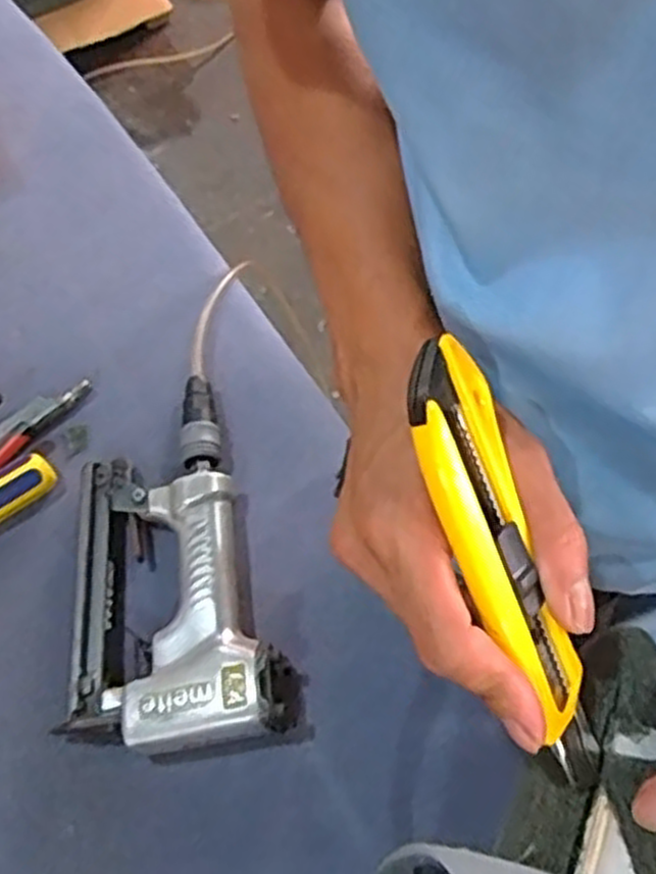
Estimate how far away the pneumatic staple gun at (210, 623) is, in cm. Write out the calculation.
Edges: (191, 375), (191, 750)
Physical size across the view ≈ 24.1 cm
Size in the image = 750 - 375 = 375 px
Focal length ≈ 810 px
Depth = focal length × physical size / size in the image = 810 × 24.1 / 375 = 52.1 cm
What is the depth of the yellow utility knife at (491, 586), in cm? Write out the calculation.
Edges: (425, 343), (573, 785)
Physical size across the view ≈ 15.6 cm
Size in the image = √((573 - 425)² + (785 - 343)²) = 466 px
Depth = focal length × physical size / size in the image = 810 × 15.6 / 466 = 27.1 cm
